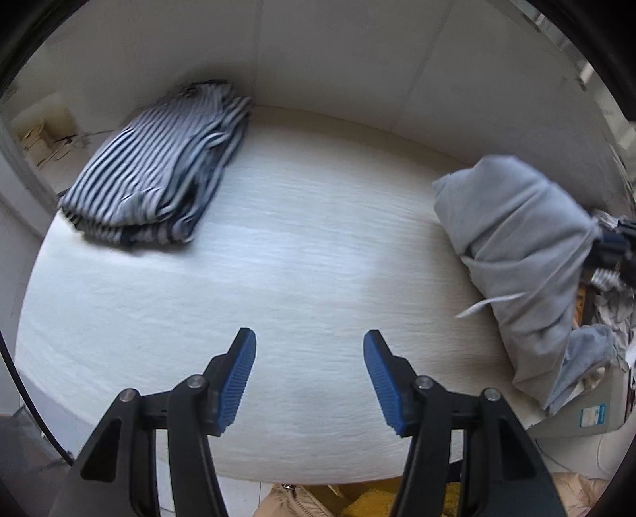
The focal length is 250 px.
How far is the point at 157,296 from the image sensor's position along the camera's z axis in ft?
0.495

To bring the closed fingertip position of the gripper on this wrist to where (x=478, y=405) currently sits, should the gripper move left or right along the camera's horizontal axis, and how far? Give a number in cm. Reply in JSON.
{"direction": "right", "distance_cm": 5.7}

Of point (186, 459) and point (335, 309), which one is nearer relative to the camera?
point (186, 459)

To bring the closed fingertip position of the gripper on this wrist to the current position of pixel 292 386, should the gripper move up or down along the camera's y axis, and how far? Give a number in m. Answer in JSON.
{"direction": "down", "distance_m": 0.040}

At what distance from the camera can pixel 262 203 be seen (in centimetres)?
20.1

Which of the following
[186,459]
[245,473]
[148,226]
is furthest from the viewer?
[148,226]

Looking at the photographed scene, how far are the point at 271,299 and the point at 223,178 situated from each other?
0.123 meters

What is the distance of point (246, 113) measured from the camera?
24.9 cm

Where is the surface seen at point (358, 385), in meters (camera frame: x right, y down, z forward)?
(0.031, 0.079, 0.151)

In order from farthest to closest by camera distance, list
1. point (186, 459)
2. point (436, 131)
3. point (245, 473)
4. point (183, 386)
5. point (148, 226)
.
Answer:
point (436, 131)
point (148, 226)
point (245, 473)
point (183, 386)
point (186, 459)

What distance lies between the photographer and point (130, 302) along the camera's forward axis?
0.145m

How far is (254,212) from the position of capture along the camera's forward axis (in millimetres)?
195

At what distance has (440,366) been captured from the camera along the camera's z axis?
0.170 m

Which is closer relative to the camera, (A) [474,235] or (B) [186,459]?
(B) [186,459]

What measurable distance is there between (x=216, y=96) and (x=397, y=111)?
0.255m

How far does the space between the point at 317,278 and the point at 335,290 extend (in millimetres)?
16

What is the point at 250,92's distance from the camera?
27.7cm

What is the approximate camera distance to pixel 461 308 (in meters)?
0.197

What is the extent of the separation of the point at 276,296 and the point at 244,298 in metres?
0.023

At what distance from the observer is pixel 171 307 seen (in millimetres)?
150

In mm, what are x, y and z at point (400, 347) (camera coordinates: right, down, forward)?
(66, 60, 171)

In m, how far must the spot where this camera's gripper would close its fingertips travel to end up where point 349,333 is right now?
0.047

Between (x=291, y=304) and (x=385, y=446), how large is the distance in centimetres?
12.5

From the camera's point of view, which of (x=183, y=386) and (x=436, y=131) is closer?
(x=183, y=386)

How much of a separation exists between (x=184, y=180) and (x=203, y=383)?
16.7 centimetres

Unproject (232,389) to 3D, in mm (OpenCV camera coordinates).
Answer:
(-29, 43, 77)

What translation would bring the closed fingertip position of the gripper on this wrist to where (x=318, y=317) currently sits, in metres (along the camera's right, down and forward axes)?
(0.004, -0.001, 0.038)
